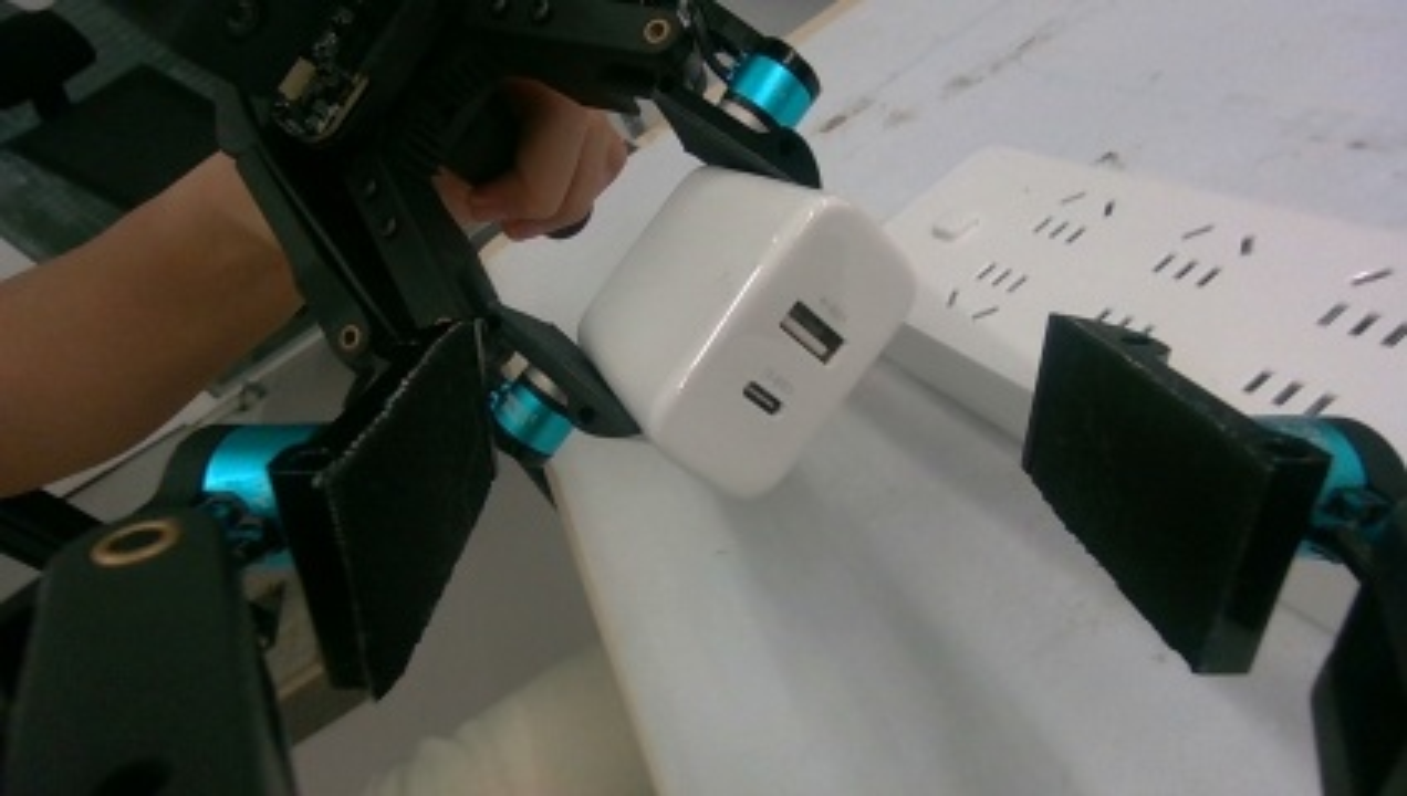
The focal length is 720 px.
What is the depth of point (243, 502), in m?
0.077
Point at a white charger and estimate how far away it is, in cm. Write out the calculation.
Location: (754, 300)
Edges: (649, 436), (834, 198)
Apparent size = √((834 - 649)² + (436 - 198)²) = 301 px
True size ≈ 4.5 cm
Distance from the camera = focal length · true size / apparent size = 720 · 4.5 / 301 = 10.8 cm
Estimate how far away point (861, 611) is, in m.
0.205
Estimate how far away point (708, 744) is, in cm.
19.9
